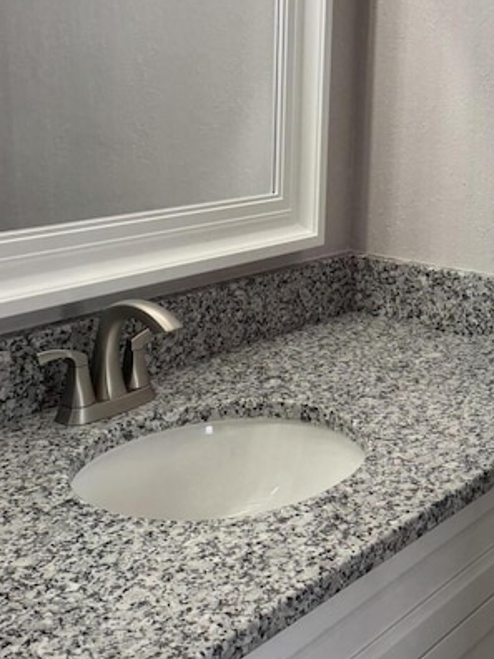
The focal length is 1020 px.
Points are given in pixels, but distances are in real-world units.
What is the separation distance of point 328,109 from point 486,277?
391 mm

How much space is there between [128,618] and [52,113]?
2.32 ft

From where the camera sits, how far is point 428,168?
1743 mm

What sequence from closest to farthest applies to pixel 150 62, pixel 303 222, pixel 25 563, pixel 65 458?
pixel 25 563, pixel 65 458, pixel 150 62, pixel 303 222

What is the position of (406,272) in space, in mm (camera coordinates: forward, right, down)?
(1801, 284, -103)

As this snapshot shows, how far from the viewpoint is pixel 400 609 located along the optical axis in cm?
114

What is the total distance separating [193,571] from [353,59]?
1111 millimetres

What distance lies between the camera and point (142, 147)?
1.47 meters

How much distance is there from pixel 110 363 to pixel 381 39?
0.80m

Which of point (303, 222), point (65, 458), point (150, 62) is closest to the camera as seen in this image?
point (65, 458)

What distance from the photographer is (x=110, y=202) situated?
143 centimetres

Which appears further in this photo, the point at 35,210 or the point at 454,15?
the point at 454,15

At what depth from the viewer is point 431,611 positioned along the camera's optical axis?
1196 mm

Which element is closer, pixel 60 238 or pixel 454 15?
pixel 60 238

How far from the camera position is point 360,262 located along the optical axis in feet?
6.13

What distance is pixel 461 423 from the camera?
4.42ft

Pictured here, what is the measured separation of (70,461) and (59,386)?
0.61 ft

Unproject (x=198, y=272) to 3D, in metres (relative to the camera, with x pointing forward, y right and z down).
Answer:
(1.54, -0.07, -0.09)

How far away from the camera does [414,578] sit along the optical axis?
116 centimetres

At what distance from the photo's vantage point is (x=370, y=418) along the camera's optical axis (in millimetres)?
1371

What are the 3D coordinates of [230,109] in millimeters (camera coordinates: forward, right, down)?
(1596, -26, -350)

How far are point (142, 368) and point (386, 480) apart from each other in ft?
1.31
